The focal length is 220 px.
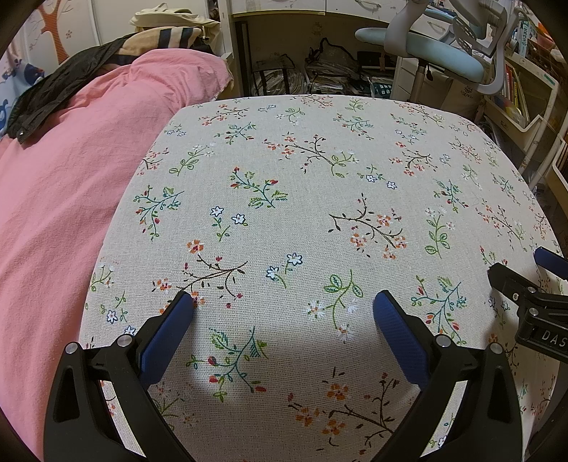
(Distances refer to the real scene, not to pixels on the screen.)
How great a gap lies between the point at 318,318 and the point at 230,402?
0.064 metres

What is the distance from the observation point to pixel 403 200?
0.155 metres

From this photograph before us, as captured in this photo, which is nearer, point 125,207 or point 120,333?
point 120,333

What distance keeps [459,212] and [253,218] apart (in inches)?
6.78

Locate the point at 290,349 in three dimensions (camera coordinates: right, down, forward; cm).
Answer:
(0.3, 5.9, 10.0)

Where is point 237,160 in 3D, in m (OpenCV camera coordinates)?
(-0.040, -0.060, 0.180)

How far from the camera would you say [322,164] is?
0.580 feet

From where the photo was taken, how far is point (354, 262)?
127 millimetres

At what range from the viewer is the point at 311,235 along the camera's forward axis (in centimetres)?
13.8

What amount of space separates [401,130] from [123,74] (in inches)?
21.76

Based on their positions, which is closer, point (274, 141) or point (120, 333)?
point (120, 333)

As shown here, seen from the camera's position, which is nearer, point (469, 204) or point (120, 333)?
point (120, 333)

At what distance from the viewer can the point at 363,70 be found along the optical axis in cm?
109.1

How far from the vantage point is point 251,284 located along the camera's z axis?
0.392ft

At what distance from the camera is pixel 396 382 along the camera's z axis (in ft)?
0.278

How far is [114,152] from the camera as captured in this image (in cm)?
18.2

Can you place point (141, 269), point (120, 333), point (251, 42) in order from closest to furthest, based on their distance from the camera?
point (120, 333) < point (141, 269) < point (251, 42)

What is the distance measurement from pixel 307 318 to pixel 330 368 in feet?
0.097

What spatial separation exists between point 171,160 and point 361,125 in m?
0.202

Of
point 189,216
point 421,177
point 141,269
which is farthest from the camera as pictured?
point 421,177

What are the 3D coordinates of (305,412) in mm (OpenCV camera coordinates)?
(10, 87, 80)

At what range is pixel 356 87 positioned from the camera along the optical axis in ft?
3.822

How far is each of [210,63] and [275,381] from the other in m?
0.569
